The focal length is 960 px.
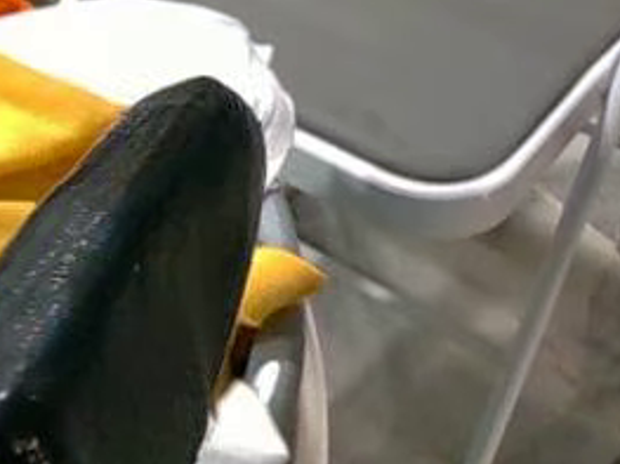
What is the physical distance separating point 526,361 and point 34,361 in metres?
0.74

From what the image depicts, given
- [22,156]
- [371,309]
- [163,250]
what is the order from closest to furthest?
[163,250], [22,156], [371,309]

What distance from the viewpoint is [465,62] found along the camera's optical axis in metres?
0.70

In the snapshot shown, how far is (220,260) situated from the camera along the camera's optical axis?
0.09 meters

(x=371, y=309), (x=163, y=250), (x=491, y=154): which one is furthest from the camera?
(x=371, y=309)

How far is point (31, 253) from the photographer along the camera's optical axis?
0.08 meters

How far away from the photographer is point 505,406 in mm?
803

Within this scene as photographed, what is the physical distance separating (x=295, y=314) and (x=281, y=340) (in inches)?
0.47

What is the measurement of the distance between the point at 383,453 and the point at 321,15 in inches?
17.31

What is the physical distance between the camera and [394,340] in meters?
1.03

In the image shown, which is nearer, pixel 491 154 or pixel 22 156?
pixel 22 156

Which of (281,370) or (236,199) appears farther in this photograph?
(281,370)

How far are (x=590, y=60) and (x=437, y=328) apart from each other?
41.5 cm

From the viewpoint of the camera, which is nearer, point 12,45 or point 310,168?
point 12,45

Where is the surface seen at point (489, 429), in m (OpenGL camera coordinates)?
(0.152, -0.167, -0.815)

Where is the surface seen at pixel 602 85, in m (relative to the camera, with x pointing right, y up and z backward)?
(0.217, 0.108, -0.689)

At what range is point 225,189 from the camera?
0.293 ft

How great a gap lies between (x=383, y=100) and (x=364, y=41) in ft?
0.24

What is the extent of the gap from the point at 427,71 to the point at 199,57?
0.32 meters

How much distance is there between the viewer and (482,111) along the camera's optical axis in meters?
0.65

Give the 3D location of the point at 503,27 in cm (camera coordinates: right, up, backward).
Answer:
(15.0, 16.0, -73.1)

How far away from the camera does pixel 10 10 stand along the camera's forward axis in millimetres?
404

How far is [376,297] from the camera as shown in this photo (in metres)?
1.06
